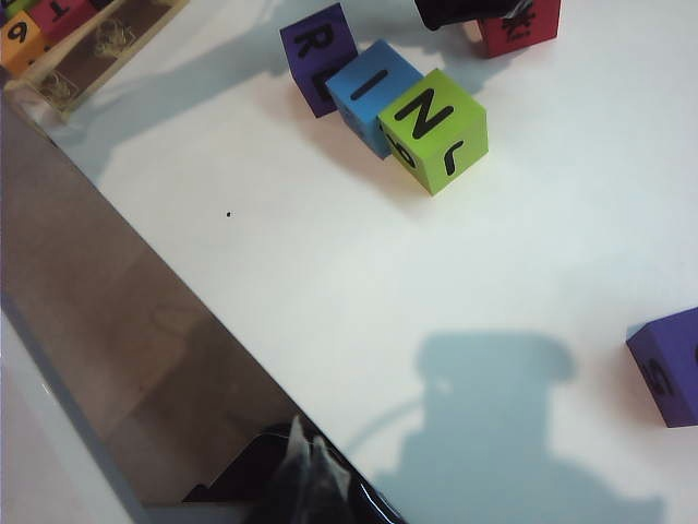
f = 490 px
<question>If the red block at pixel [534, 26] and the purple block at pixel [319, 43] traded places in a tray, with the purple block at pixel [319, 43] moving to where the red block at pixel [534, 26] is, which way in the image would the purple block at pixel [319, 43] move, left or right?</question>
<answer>Right.</answer>
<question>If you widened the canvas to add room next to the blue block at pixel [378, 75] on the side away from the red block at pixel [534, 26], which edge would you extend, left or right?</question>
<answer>Left.</answer>
